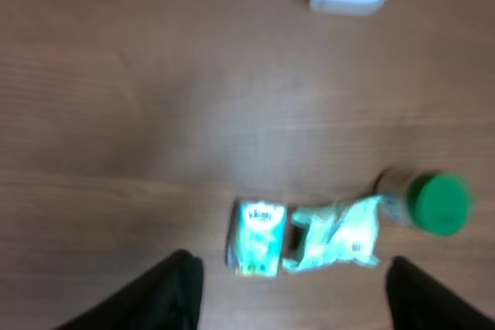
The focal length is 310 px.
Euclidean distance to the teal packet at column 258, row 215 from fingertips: 227 mm.
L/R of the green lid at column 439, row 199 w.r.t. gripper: Right.
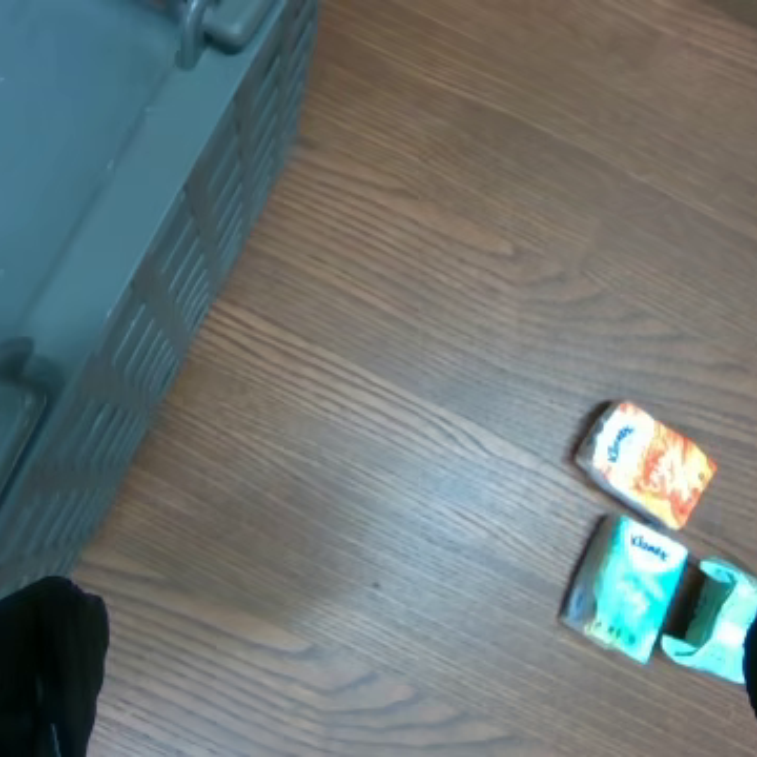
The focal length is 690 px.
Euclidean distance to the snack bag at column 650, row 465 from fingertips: 357 mm.
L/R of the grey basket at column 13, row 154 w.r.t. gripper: Left.
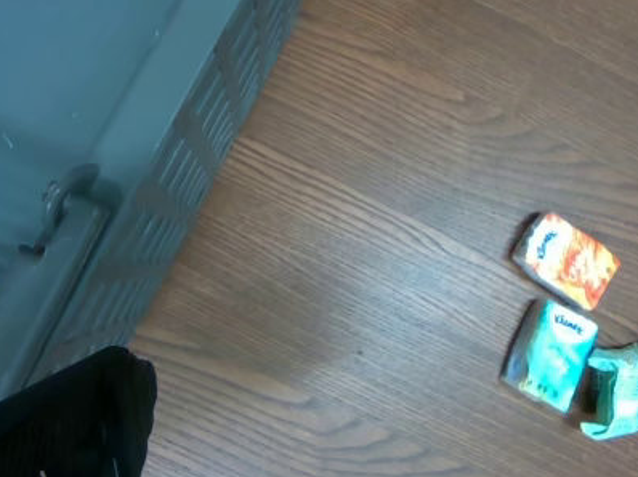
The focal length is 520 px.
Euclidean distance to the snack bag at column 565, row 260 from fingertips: 356 mm.
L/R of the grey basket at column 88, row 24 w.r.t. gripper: Left.
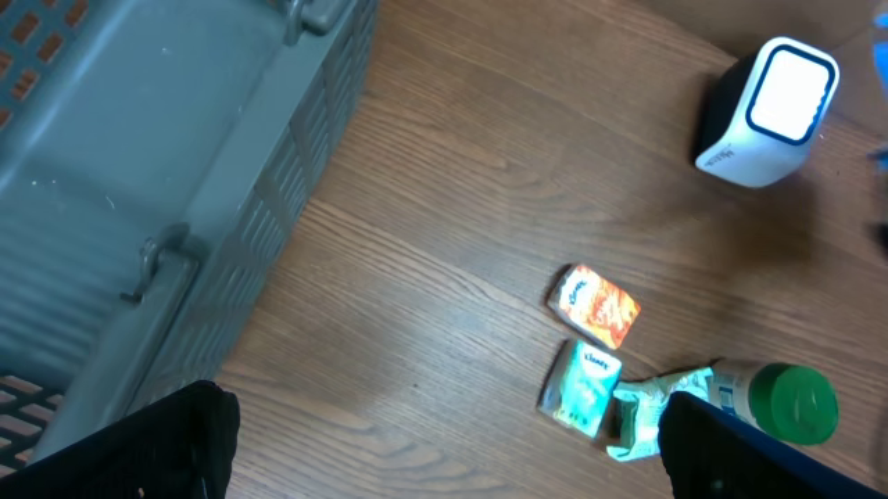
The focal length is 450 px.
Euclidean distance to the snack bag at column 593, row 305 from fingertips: 355 mm.
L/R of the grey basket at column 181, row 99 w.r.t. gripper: Left.
